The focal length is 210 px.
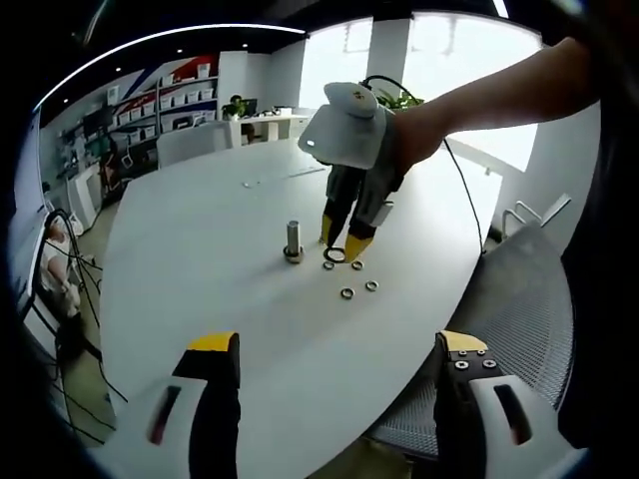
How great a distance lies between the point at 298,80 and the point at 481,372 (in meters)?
4.736

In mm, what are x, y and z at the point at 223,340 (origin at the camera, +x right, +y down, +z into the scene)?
(-57, 50, 91)

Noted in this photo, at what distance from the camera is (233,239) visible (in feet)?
1.217

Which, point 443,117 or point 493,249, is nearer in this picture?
point 443,117

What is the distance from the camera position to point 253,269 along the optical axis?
1.043 ft

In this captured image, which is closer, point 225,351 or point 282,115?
point 225,351

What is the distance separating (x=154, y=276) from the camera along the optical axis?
26.8 cm

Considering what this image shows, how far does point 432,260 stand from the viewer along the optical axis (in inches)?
14.88

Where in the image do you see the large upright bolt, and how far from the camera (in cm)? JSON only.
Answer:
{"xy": [293, 240], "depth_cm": 32.0}

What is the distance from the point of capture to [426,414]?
16.0cm

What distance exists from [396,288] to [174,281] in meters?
0.361

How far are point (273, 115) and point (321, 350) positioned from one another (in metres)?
3.767

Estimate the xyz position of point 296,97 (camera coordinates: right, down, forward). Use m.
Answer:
(-0.741, -3.011, 3.522)

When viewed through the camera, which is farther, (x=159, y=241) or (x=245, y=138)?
(x=245, y=138)

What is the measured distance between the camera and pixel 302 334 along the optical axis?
0.241 m

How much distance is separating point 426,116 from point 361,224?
0.469ft

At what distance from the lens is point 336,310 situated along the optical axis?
27.5 centimetres

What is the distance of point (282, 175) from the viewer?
657 mm
